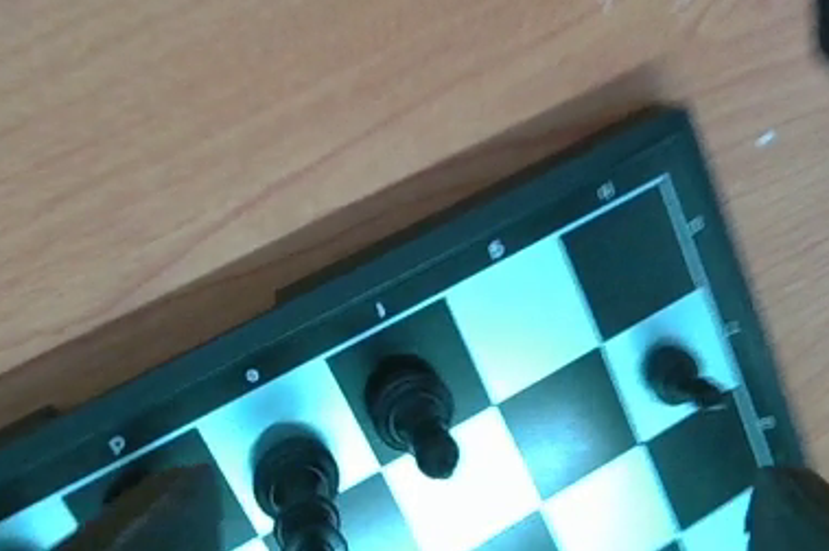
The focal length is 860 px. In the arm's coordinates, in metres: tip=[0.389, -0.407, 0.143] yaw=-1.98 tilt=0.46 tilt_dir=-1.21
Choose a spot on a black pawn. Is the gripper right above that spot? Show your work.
Black pawn: pixel (407, 396)
Going straight down, the gripper lands at: (326, 308)
Error right in the picture ~ 0.017 m
Error up in the picture ~ -0.020 m
Picture right, in the arm's axes = (cos(yaw), sin(yaw)) = (cos(-1.98), sin(-1.98)) = (-0.398, -0.917)
Picture up, in the arm's axes = (-sin(yaw), cos(yaw)) = (0.917, -0.398)
Move = error right * picture right + error up * picture up = 0.017 * (-0.398, -0.917) + (-0.020) * (0.917, -0.398) = (-0.025, -0.008) m
New position = tip + move = (0.389, -0.407) + (-0.025, -0.008) = (0.364, -0.415) m
Length of the move = sqrt((-0.025)**2 + (-0.008)**2) = 0.026 m
Lined up (within 0.02 m)? 0.026 >= 0.02, so no
